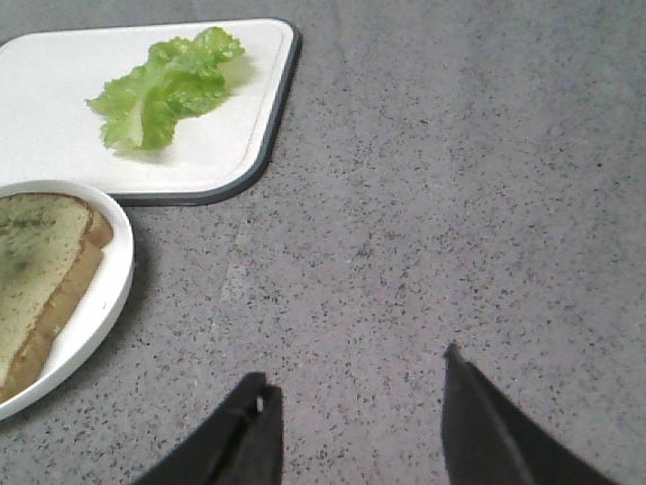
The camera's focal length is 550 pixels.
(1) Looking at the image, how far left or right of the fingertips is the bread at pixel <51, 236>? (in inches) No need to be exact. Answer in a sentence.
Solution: The left/right displacement of the bread at pixel <51, 236> relative to the tool tip is 7 inches left.
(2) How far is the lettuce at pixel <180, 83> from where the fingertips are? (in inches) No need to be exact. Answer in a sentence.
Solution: From the end effector fingertips to the lettuce at pixel <180, 83> it is 16 inches.
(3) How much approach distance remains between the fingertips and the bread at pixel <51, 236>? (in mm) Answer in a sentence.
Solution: For the fingertips to be even with the bread at pixel <51, 236>, the arm must advance 229 millimeters.
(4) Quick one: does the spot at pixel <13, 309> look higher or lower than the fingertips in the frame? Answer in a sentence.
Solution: In the frame, the spot at pixel <13, 309> appears higher than the fingertips.
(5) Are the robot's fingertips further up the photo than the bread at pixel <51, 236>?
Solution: No.
